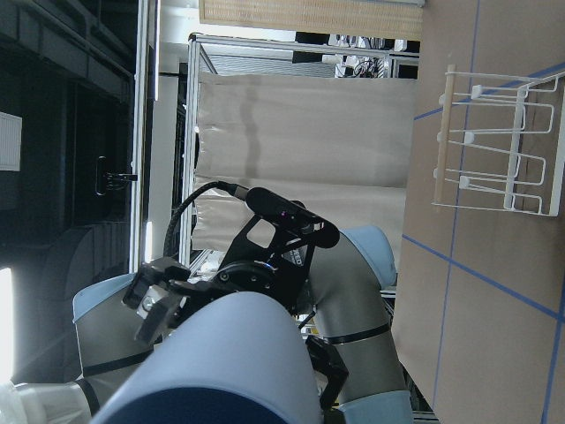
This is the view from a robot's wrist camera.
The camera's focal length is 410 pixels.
farthest of point (355, 115) and point (244, 373)	point (355, 115)
camera depth of point (524, 54) (centimeters)	76.6
Distance (point (205, 292), point (416, 294)) (centimeters)	109.9
point (423, 321) camera depth (centimeters)	118.9
closer to viewer point (337, 186) vs point (205, 292)	point (205, 292)
point (416, 294) camera range (centimeters)	125.9
point (355, 115) to point (337, 186) straight line (centimeters)	34.5
straight-line distance point (423, 321) to point (244, 373) (centimeters)	118.6
